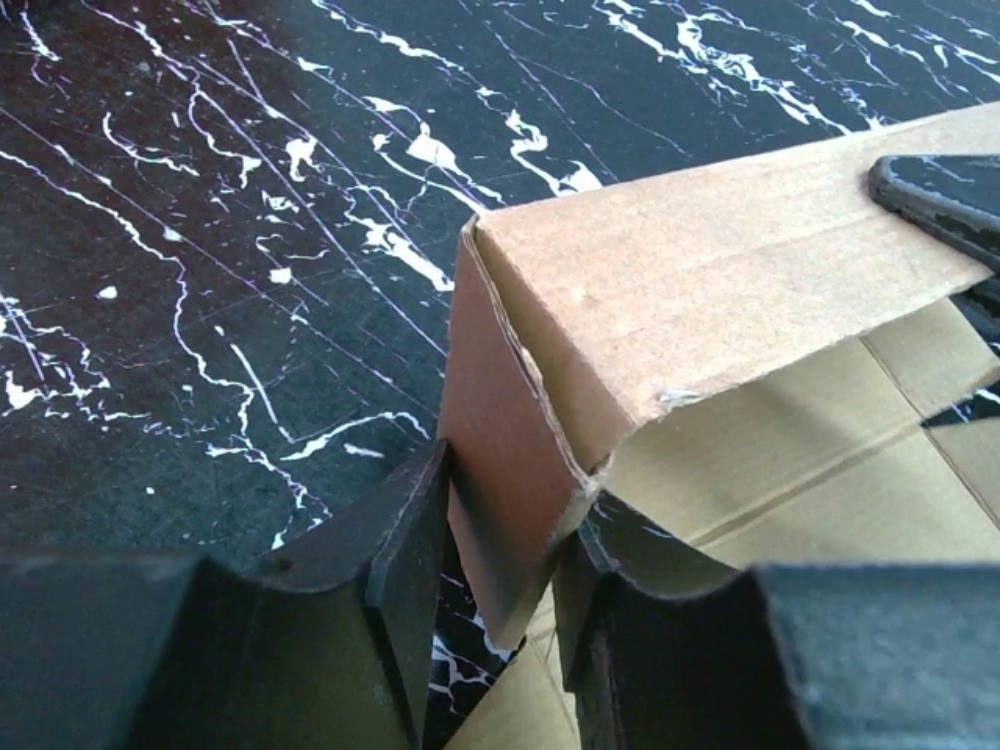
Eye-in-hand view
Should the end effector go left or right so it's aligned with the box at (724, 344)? right
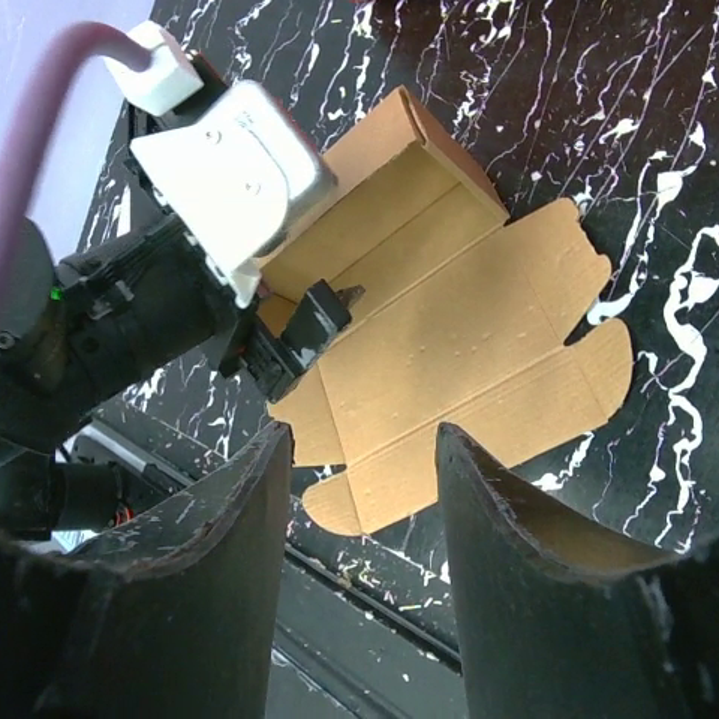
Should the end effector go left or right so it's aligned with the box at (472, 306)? right
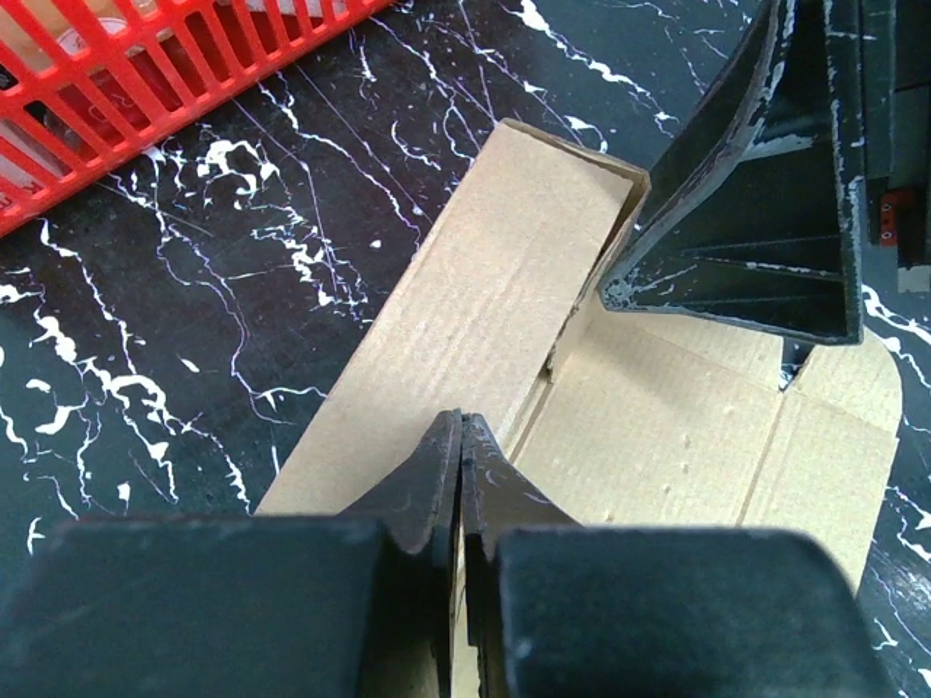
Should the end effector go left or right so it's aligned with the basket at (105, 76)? left
